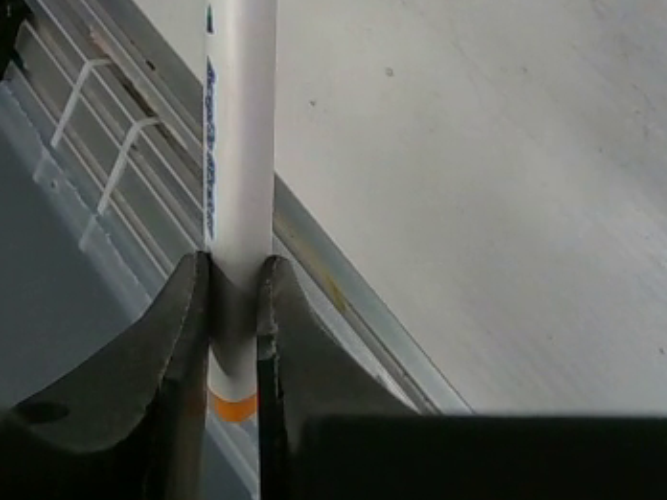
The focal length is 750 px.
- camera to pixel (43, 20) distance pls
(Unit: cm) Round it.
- 40 cm.
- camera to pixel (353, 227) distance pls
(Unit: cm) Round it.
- 30 cm.
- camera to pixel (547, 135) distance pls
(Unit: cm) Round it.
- 24 cm.
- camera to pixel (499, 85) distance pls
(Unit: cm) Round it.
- 25 cm.
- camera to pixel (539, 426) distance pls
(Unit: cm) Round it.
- 4 cm.
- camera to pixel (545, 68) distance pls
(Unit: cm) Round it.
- 24 cm.
